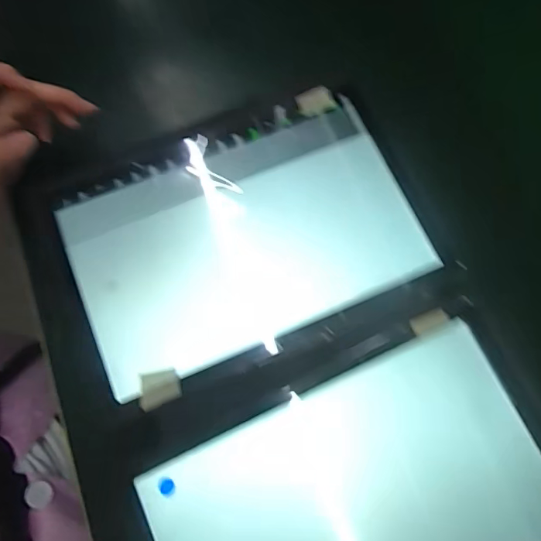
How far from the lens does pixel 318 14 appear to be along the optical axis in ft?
2.591

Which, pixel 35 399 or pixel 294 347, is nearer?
pixel 294 347

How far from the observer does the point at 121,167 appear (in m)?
0.335

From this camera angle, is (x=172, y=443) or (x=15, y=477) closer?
(x=172, y=443)

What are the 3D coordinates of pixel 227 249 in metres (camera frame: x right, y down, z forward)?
(-0.031, -0.015, 0.325)

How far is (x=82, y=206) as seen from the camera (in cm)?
32.8

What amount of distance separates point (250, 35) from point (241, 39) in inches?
0.79

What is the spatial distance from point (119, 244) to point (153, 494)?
0.163 metres

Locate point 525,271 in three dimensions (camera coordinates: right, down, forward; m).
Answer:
(0.279, 0.000, 0.514)

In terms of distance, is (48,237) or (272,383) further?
(48,237)

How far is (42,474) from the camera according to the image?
0.389 m

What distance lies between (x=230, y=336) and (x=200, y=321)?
0.90 inches

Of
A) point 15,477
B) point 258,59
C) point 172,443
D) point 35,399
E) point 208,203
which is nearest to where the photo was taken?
point 172,443

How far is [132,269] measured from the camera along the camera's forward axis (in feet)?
1.053

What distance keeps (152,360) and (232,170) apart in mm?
145

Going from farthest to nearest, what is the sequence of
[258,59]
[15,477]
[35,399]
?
1. [258,59]
2. [35,399]
3. [15,477]

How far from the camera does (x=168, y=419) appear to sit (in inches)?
11.57

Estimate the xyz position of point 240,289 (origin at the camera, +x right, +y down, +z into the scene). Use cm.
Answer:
(-2.1, 1.3, 31.6)

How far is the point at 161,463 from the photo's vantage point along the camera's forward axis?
0.945ft

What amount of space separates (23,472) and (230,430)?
208 mm

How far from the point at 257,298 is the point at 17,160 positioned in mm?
206

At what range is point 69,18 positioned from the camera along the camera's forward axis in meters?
0.809

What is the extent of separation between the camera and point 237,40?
33.33 inches
